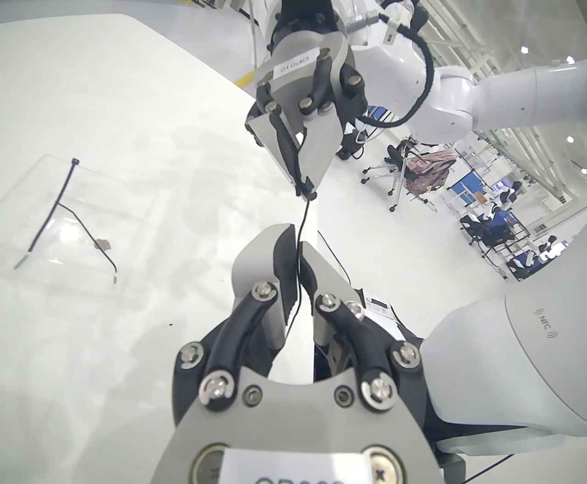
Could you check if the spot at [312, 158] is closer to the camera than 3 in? no
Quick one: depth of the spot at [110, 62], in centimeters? 33.4 cm
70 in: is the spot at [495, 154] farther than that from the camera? yes
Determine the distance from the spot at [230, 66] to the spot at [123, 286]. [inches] 127.9 in
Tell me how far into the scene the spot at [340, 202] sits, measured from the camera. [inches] 88.2 in
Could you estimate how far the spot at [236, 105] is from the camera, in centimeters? 49.8 cm
